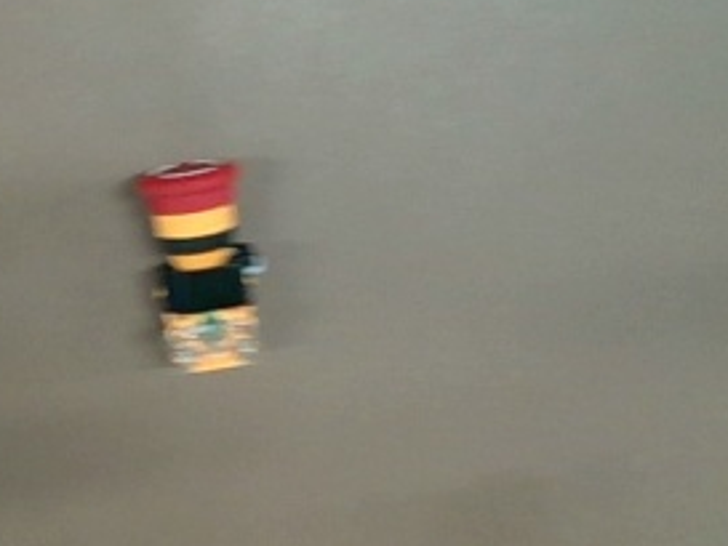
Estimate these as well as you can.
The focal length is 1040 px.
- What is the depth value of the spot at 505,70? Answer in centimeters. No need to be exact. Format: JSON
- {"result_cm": 42}
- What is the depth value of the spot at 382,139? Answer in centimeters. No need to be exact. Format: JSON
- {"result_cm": 42}
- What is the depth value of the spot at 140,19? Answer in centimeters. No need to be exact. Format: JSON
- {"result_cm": 39}
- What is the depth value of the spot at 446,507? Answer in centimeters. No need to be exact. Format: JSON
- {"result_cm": 45}
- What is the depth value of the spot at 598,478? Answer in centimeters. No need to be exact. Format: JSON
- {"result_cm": 46}
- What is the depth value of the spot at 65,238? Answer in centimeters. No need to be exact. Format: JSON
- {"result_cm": 40}
